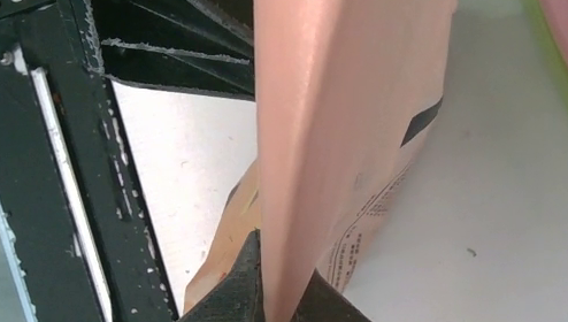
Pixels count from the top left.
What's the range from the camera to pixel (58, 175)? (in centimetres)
40.9 centimetres
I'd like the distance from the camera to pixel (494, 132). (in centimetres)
37.3 centimetres
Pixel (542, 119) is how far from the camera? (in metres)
0.369 metres
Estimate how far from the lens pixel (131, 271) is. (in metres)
0.408 metres
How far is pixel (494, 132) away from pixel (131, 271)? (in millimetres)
309 millimetres
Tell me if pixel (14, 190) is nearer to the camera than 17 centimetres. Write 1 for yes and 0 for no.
0
